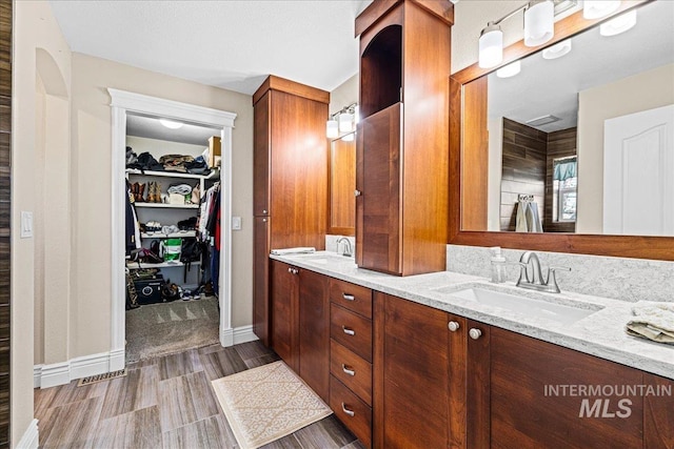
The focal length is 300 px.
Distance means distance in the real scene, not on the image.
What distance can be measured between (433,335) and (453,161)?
1.03 m

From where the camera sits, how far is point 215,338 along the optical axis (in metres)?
2.95

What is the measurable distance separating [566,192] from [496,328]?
30.2 inches

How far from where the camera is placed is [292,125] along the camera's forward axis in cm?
269

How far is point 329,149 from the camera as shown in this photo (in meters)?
2.83

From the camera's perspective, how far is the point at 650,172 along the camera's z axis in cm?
107

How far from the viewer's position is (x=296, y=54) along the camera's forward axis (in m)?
2.24

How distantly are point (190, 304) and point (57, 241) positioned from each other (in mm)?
2139

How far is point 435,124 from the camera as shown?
5.54ft

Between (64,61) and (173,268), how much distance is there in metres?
3.15

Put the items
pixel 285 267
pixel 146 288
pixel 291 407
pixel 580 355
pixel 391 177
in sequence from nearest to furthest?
pixel 580 355 < pixel 391 177 < pixel 291 407 < pixel 285 267 < pixel 146 288

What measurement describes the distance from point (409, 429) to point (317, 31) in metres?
2.28

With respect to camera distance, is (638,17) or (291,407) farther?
(291,407)

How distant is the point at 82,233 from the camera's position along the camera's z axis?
226 centimetres

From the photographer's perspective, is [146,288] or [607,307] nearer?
[607,307]

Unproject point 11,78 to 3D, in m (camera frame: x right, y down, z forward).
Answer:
(-1.37, -0.62, 1.26)

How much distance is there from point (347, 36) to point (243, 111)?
1.34 metres

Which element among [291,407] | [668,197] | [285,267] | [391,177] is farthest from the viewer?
[285,267]

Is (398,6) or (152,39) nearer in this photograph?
(398,6)

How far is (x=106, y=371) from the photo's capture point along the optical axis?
91.0 inches

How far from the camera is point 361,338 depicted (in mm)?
1484

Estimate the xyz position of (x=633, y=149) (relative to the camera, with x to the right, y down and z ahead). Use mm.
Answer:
(1101, -278, 1115)

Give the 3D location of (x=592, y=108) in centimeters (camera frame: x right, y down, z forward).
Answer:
(106, -48, 124)
